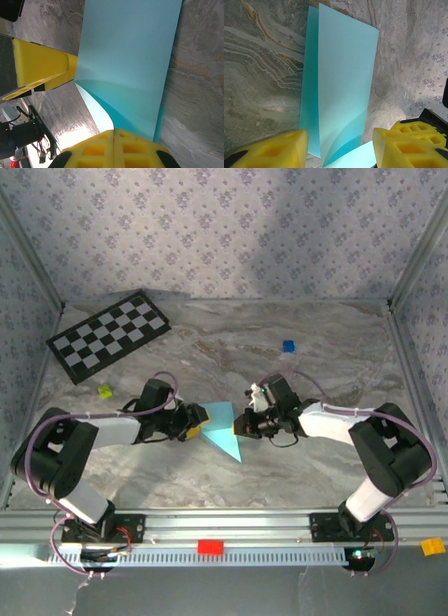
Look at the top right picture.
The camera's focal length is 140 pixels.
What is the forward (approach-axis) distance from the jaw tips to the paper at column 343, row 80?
roughly 3.9 centimetres
